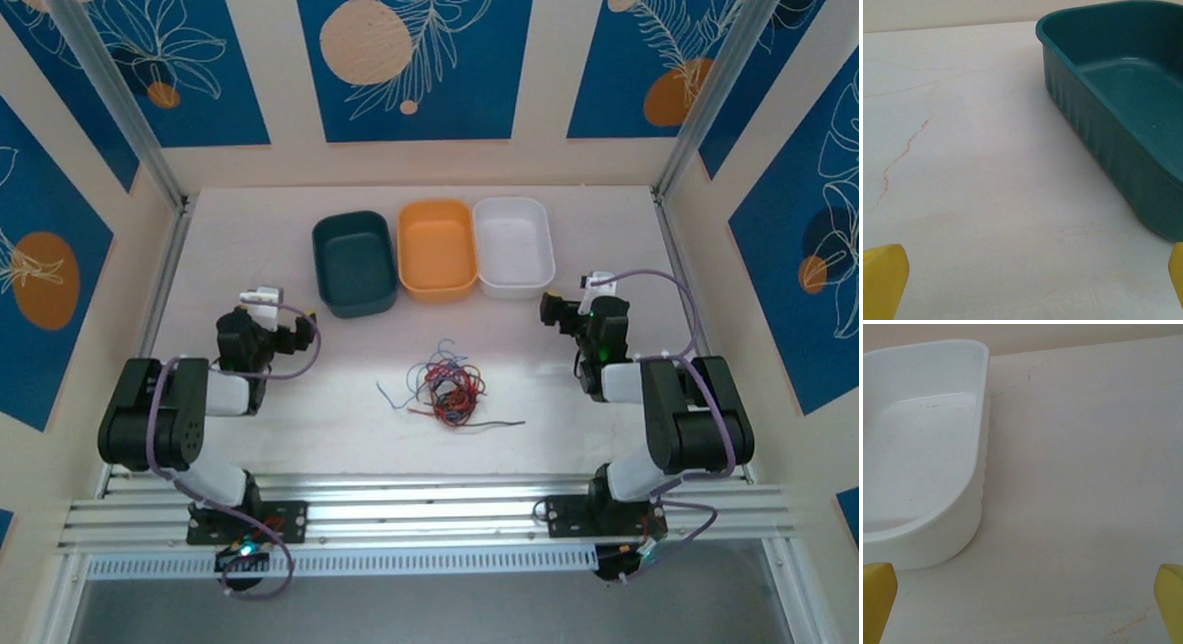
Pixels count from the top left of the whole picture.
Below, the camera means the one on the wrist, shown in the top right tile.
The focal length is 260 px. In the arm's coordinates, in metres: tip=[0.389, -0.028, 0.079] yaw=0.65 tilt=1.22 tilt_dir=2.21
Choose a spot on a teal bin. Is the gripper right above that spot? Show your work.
Teal bin: pixel (1153, 127)
Where the gripper would land: (1037, 308)
Gap right in the image ≈ 0.105 m
Gap up in the image ≈ 0.141 m
Image right, in the arm's axes = (cos(yaw), sin(yaw)) = (cos(0.65), sin(0.65)) = (0.796, 0.605)
Image up, in the arm's axes = (-sin(yaw), cos(yaw)) = (-0.605, 0.796)
Move = gap right × image right + gap up × image up = 0.105 × (0.796, 0.605) + 0.141 × (-0.605, 0.796) = (-0.002, 0.176) m
Target = tip + move = (0.389, -0.028) + (-0.002, 0.176) = (0.387, 0.148) m
Length of the move = √((-0.002)² + 0.176²) = 0.176 m
Lined up (within 0.02 m)? 0.176 ≥ 0.02, so no
